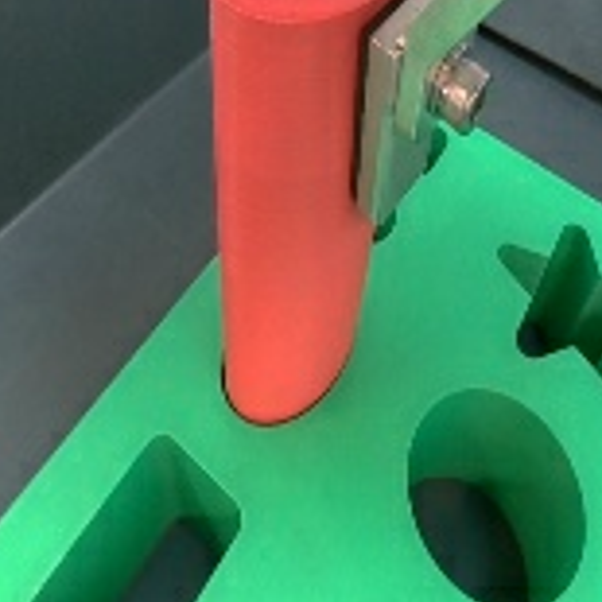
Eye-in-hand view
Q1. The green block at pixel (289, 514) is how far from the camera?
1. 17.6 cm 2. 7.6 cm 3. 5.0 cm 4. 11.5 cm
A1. 1.

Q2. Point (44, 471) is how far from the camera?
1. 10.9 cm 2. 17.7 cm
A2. 2.

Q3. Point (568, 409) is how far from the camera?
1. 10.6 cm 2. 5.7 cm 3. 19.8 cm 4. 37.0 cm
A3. 3.

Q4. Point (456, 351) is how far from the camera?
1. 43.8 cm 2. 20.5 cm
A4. 2.

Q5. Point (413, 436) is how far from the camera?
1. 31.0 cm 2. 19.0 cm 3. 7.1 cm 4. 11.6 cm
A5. 2.

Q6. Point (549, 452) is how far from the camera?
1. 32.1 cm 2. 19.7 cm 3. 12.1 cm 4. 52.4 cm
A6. 2.

